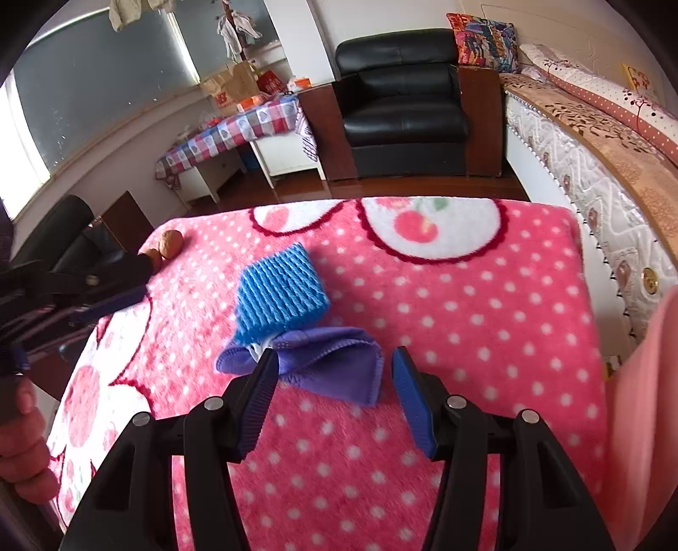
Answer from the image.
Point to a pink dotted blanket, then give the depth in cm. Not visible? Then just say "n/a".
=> (x=487, y=305), 13.7cm
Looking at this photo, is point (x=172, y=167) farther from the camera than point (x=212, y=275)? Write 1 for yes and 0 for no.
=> 1
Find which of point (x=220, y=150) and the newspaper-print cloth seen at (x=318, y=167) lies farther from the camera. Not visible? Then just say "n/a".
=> n/a
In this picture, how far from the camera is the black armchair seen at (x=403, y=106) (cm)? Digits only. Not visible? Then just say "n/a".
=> 96.2
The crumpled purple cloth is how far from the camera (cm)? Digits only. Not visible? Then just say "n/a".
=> 12.6
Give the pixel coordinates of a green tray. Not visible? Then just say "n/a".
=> n/a
